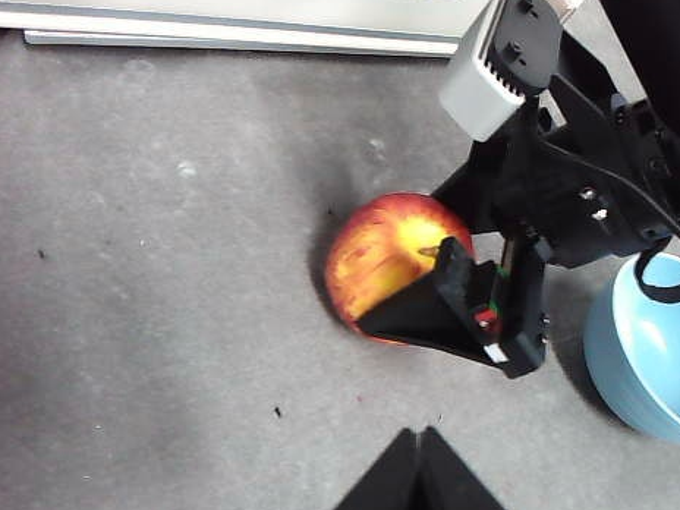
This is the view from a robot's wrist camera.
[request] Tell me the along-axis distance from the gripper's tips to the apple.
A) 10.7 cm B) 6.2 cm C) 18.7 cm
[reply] C) 18.7 cm
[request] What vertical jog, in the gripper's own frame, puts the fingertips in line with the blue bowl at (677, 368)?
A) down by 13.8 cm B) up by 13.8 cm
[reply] A) down by 13.8 cm
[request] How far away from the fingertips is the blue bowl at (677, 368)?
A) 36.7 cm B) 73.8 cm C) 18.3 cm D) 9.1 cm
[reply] A) 36.7 cm
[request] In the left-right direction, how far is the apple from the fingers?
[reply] left by 1.7 cm
